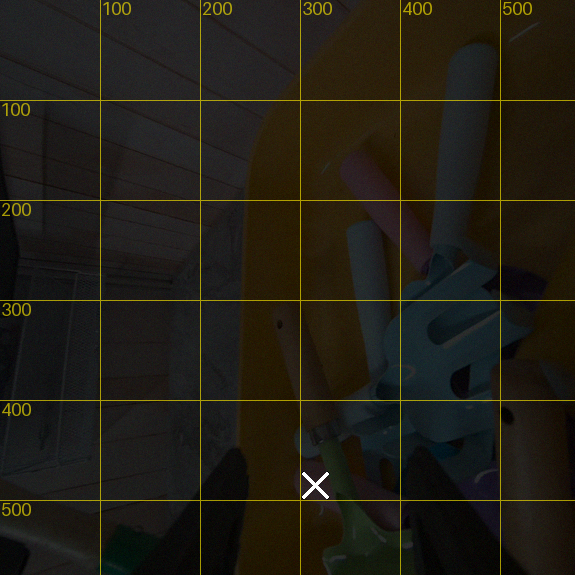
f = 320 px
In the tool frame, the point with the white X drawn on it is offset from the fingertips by 1.1 centimeters left, 13.6 centimeters down and 8.3 centimeters forward.
